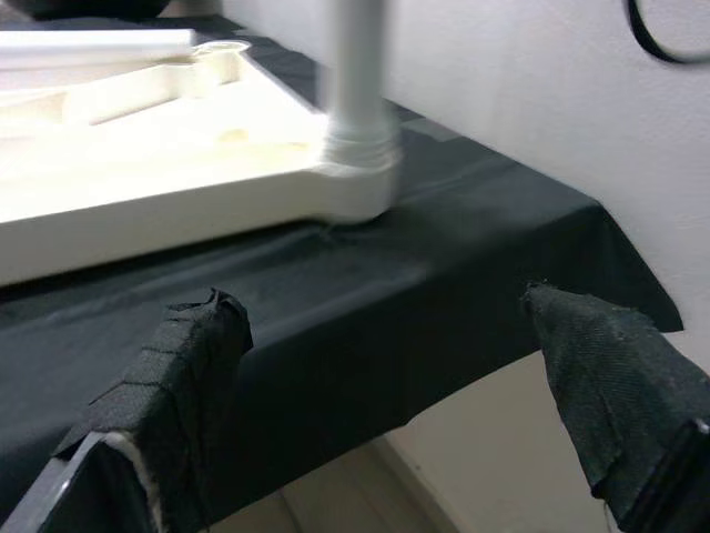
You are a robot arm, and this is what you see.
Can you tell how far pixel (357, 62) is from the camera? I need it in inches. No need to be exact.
10 inches
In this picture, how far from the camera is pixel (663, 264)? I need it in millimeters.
332 millimeters
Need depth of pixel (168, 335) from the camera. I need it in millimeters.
78 millimeters
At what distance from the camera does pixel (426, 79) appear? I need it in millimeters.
473 millimeters
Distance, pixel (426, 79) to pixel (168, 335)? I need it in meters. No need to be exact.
0.46 meters
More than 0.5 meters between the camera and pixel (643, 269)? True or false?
false
